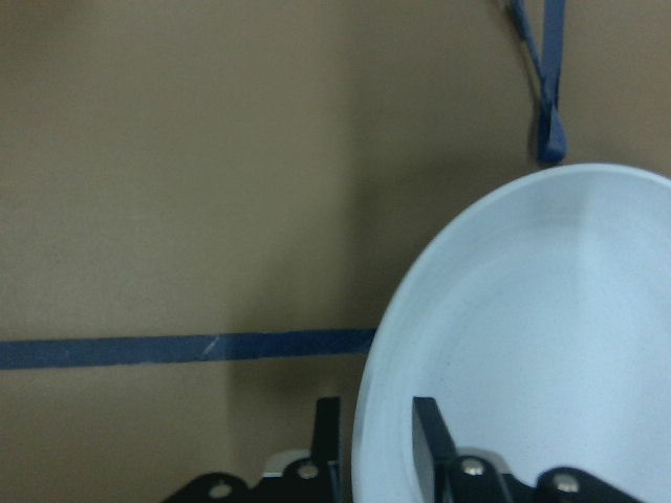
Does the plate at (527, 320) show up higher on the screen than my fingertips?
yes

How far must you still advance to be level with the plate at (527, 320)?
4.9 cm

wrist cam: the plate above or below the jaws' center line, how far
up by 2.4 cm

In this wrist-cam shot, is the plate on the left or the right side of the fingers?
right

